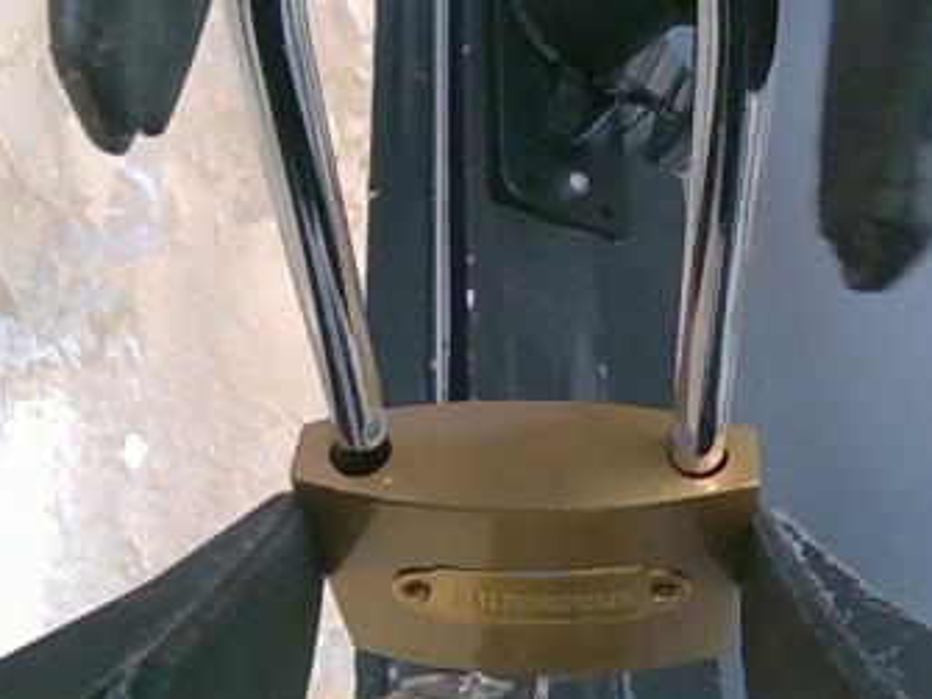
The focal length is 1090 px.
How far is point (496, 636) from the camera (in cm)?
13.9
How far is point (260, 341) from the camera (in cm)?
33.5
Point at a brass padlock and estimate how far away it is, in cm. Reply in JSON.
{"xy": [555, 541], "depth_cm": 13.0}
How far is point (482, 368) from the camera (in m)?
0.390
